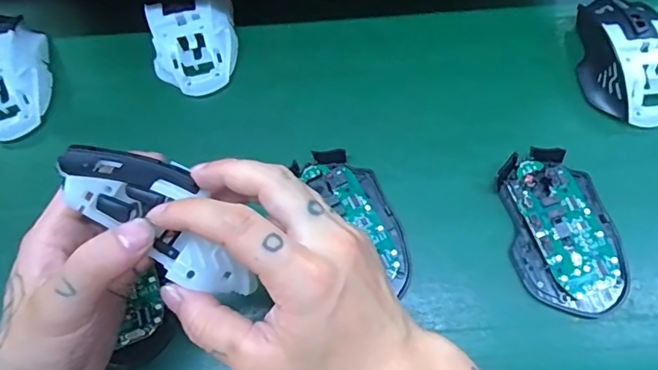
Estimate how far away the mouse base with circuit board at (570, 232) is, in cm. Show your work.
Edge pixels: (530, 147), (588, 317)
Physical size ≈ 12.5 cm
Apparent size = √((588 - 530)² + (317 - 147)²) = 180 px
Focal length ≈ 490 px
Depth = focal length · physical size / apparent size = 490 · 12.5 / 180 = 34.0 cm
